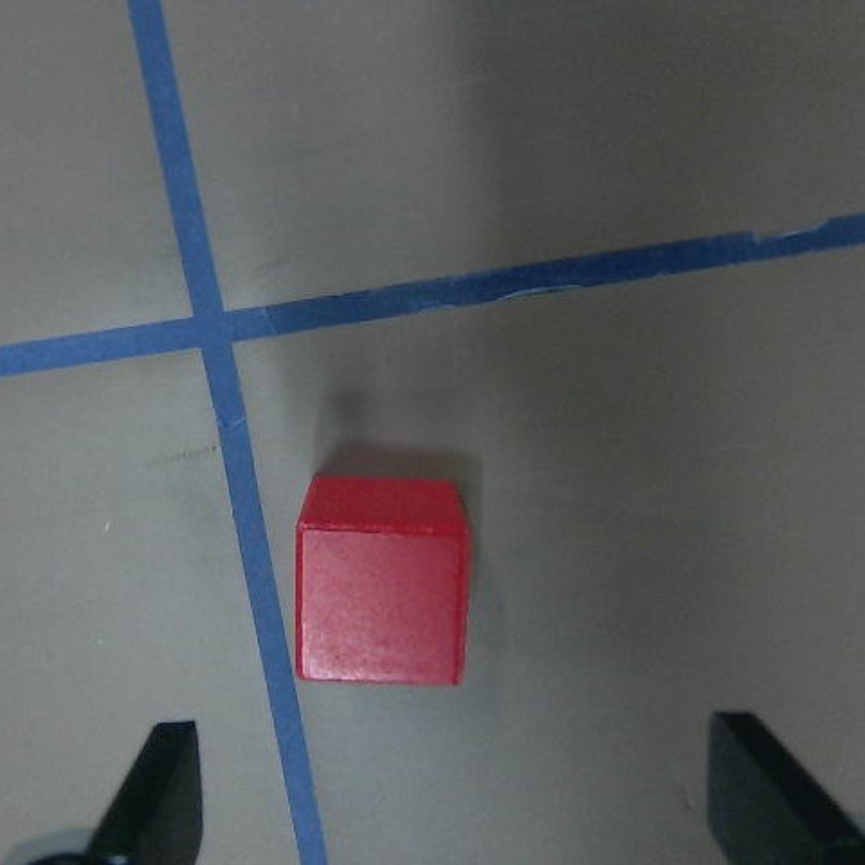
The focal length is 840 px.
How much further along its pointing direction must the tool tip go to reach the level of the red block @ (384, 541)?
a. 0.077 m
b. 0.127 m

a

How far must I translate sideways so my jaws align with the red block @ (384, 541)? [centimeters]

Left by 1.3 cm

